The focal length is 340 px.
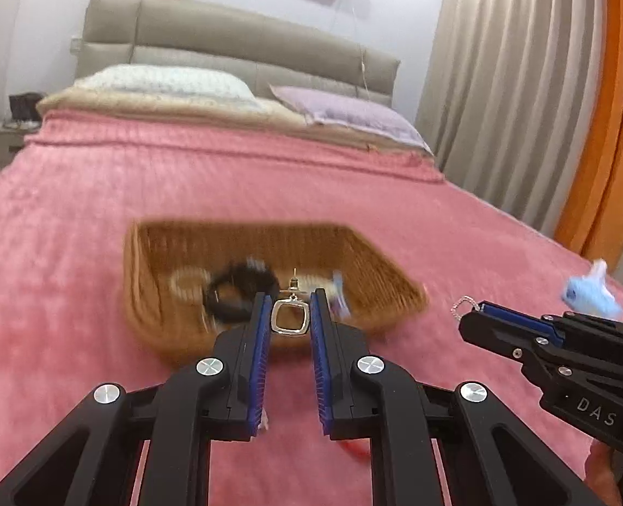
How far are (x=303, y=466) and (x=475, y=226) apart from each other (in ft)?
2.881

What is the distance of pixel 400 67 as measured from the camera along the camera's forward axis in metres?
2.117

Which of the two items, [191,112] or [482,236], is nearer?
[482,236]

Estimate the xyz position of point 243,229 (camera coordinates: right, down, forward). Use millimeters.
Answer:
(-79, -27, 388)

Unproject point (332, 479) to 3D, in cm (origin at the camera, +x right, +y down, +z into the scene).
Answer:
(1.7, 16.2, 19.9)

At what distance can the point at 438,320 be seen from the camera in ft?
1.357

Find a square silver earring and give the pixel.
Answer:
[290, 317]

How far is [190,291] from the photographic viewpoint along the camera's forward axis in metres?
0.335

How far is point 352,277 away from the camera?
16.80 inches

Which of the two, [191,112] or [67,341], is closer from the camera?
[67,341]

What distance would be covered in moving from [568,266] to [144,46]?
77.09 inches

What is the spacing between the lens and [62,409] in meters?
0.173

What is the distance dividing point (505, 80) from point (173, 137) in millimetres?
1923

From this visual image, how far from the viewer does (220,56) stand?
1447mm

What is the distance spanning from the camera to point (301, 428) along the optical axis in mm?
236

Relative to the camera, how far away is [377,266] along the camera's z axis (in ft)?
1.319

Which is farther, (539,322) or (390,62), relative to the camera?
(390,62)

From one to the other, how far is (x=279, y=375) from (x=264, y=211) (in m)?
0.375

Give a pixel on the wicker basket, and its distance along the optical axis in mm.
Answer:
(162,252), 343 mm
